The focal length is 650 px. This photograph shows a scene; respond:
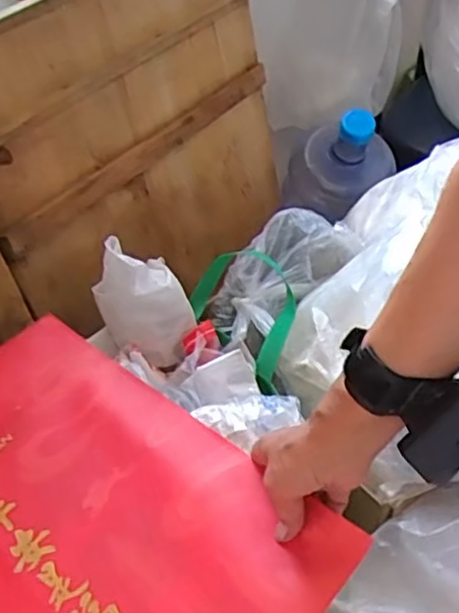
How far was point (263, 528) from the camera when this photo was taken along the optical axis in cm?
54.1

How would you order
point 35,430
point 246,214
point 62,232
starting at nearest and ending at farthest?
1. point 35,430
2. point 62,232
3. point 246,214

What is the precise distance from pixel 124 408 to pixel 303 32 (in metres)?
0.862

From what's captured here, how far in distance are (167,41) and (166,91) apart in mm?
68

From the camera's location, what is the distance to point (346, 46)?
1.292 metres

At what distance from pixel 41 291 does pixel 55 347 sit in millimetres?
199

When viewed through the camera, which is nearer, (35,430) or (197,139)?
(35,430)

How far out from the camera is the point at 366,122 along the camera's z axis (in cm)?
106.5

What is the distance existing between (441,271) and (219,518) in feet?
0.994

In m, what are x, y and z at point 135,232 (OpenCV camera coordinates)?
(-0.146, -0.115, 0.996)

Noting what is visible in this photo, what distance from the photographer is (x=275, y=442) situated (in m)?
0.500

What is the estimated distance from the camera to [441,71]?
4.584ft

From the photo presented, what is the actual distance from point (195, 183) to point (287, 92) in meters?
0.343

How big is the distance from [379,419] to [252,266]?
459mm

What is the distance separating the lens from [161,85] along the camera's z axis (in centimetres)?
92.7

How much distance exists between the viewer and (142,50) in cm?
88.5

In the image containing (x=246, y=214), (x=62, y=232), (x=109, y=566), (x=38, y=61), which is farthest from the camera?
(x=246, y=214)

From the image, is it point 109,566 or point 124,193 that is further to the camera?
point 124,193

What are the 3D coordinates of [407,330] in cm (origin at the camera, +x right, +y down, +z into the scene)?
(10.6, 1.4, 39.1)

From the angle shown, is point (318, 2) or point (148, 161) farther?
point (318, 2)

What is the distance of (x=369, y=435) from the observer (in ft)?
1.460

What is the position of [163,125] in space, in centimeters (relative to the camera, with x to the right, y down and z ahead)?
(-9.8, -26.8, 95.0)

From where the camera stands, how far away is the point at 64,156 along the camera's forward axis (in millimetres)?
842
